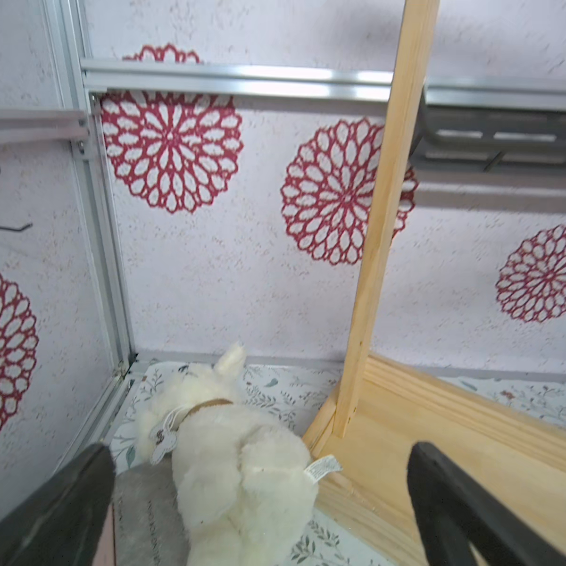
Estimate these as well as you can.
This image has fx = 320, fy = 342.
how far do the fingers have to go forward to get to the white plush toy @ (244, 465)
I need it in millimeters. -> 116 mm.
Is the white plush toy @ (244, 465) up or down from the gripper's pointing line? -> Move down.
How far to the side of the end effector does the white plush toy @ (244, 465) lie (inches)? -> My estimate is 0.8 in to the left.
